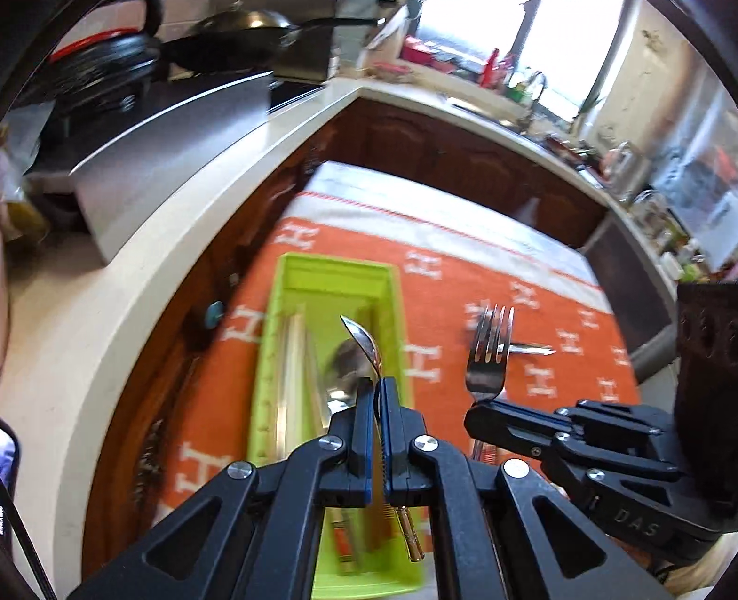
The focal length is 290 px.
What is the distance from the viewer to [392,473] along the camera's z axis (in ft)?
0.220

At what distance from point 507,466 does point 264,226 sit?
474mm

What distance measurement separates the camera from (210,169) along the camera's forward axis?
0.269 metres

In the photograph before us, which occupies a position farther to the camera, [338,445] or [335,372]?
[335,372]

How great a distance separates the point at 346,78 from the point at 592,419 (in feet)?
3.752

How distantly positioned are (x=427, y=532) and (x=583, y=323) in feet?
1.439

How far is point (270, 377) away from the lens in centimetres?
22.4

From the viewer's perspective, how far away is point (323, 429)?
22.2 centimetres

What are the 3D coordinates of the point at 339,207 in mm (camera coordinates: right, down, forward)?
(-45, -141, 427)

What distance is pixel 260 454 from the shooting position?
0.176 m

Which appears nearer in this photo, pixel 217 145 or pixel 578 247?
pixel 217 145

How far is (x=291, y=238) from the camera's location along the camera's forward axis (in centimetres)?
36.1

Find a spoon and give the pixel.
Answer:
(365, 340)

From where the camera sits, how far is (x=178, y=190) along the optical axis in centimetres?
23.4

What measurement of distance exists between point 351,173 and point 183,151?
34.9 cm

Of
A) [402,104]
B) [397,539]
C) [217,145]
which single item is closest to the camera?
[397,539]

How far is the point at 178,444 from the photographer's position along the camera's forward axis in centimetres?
18.3

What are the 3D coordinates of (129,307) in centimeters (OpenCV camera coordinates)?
(-16.6, 0.3, 15.0)
